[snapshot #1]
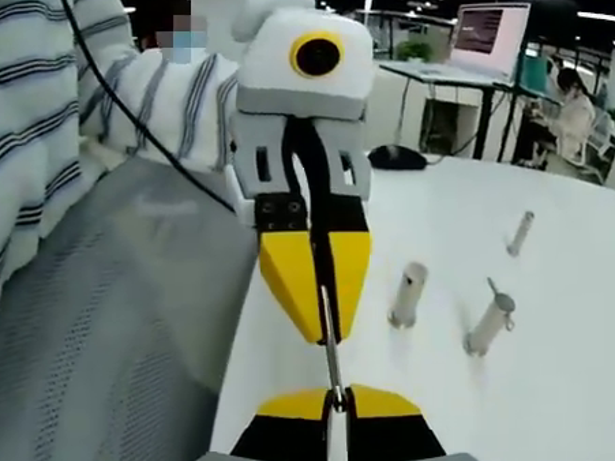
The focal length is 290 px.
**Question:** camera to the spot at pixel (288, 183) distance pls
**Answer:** About 14.1 centimeters

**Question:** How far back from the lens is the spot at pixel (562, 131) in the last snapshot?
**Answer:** About 145.1 centimeters

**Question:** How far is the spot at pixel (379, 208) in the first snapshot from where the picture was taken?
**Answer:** About 39.6 centimeters

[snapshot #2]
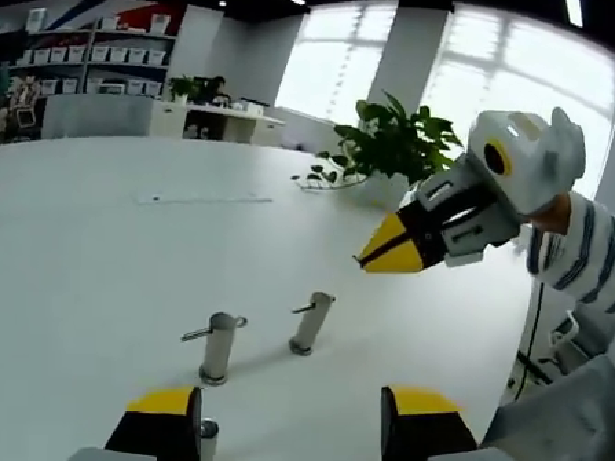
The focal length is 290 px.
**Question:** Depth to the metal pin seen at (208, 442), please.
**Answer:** About 11.4 centimeters

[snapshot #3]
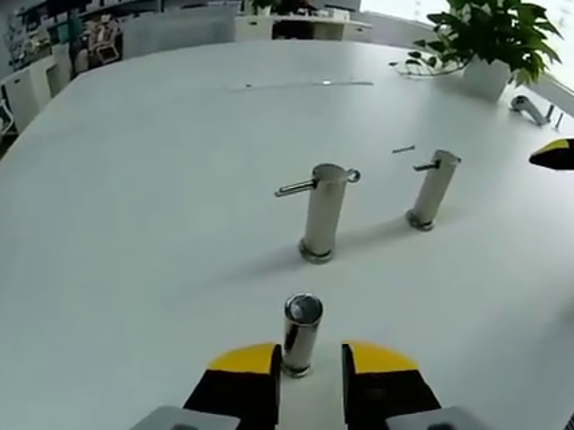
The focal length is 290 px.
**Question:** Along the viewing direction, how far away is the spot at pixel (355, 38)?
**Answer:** About 269.8 centimeters

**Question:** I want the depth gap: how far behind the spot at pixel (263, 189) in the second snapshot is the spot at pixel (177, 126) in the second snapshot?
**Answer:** About 190.6 centimeters

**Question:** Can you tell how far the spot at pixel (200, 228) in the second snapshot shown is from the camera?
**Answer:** About 42.9 centimeters

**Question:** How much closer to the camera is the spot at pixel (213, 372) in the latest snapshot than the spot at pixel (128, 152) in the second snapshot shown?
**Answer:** 61.6 centimeters

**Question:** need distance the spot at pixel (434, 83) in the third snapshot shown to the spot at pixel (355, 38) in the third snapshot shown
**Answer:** About 268.9 centimeters

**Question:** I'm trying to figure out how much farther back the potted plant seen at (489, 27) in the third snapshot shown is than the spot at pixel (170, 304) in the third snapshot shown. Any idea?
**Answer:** About 31.8 centimeters

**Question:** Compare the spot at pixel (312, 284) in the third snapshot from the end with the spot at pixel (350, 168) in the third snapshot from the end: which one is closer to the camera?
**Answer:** The spot at pixel (312, 284) in the third snapshot from the end

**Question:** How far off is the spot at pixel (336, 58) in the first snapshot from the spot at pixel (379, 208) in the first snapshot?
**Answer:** About 28.7 centimeters

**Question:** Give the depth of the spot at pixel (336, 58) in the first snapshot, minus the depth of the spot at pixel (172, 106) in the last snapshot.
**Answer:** -26.4 centimeters

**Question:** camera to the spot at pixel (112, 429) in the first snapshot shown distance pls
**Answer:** About 13.0 centimeters

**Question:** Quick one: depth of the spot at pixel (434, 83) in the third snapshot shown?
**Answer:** About 61.5 centimeters

